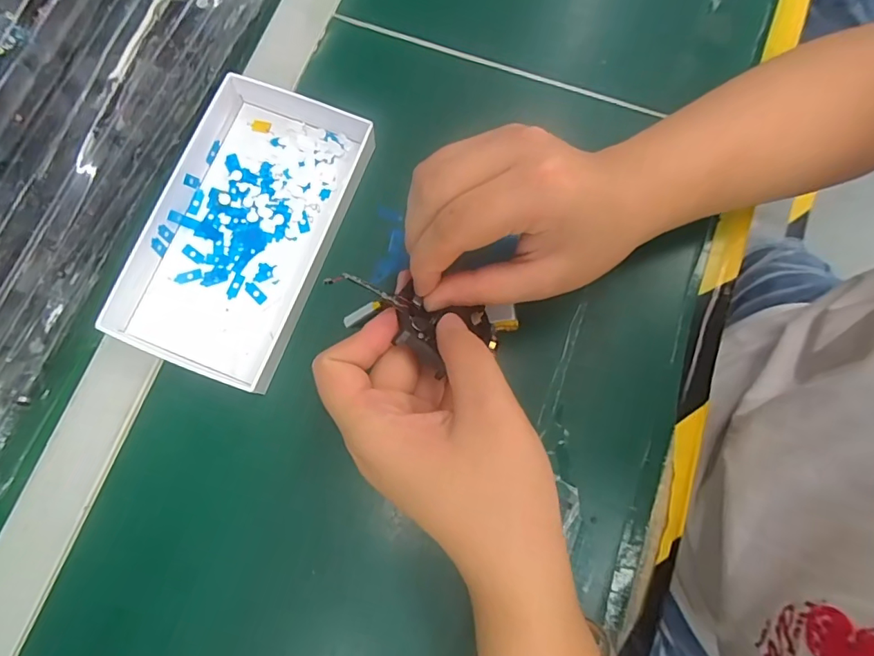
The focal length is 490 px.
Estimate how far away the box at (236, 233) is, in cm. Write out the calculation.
Opposite edges: (299, 94), (173, 365)
True size ≈ 18.1 cm
Size in pixels = √((299 - 173)² + (365 - 94)²) = 299 px
Distance from the camera = focal length × true size / size in pixels = 490 × 18.1 / 299 = 29.7 cm
